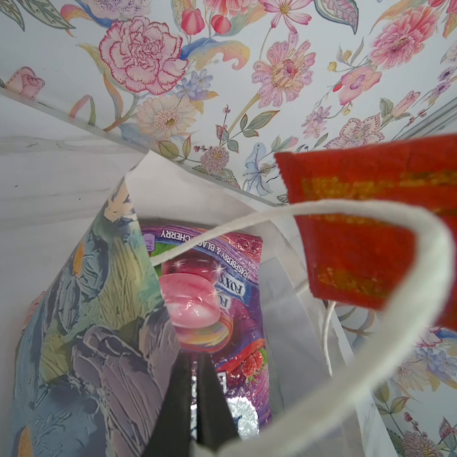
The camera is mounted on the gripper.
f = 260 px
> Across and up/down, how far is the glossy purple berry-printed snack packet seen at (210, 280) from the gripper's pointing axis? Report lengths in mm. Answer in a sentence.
The in-plane displacement from the gripper axis to the glossy purple berry-printed snack packet seen at (210, 280) amounts to 12 millimetres right and 28 millimetres down.
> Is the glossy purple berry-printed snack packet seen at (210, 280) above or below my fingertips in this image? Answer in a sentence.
In the image, the glossy purple berry-printed snack packet seen at (210, 280) is above the fingertips.
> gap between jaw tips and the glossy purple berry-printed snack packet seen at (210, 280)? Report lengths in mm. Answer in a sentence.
From the fingertips, the distance to the glossy purple berry-printed snack packet seen at (210, 280) comes to 90 millimetres.
